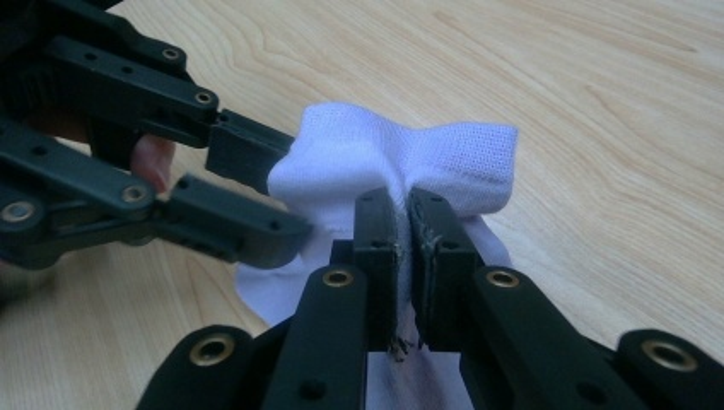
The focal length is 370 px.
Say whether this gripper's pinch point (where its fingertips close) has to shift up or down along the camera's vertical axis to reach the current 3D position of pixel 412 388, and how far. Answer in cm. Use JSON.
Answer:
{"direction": "down", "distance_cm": 3.5}

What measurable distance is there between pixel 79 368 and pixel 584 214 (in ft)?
0.80

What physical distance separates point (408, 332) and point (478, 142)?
0.05 metres

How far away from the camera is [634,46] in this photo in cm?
21.2

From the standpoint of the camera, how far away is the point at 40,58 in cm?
11.3

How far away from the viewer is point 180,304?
0.18m

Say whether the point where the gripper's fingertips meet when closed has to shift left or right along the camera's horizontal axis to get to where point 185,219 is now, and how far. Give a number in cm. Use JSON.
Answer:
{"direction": "left", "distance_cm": 6.0}

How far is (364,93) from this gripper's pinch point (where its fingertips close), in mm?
143

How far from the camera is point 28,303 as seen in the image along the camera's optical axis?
0.644 feet

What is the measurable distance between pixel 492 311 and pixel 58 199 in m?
0.11

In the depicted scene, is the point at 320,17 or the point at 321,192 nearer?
the point at 321,192

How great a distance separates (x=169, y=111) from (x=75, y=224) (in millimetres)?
51

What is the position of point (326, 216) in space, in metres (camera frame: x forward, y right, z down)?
(0.099, -0.009, 0.003)

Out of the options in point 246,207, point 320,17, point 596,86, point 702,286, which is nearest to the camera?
point 246,207

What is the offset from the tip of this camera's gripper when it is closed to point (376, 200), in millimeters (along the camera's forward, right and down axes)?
(-24, -5, -7)

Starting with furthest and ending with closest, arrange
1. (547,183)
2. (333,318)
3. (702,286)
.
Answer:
(547,183) > (702,286) > (333,318)

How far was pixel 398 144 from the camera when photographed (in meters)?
0.10

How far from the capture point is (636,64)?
0.675 ft

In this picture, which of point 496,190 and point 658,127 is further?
point 658,127

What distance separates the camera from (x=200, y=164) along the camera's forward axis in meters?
0.23

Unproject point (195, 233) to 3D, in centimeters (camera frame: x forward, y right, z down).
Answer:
(11.0, -4.9, 0.8)

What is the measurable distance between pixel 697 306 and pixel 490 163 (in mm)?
119

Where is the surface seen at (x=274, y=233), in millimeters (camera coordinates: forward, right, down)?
(102, -24, 8)

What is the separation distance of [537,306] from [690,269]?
5.20 inches

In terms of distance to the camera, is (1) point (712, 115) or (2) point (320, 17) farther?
(2) point (320, 17)

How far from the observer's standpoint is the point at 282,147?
13.6 centimetres

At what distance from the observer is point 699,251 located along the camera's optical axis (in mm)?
149
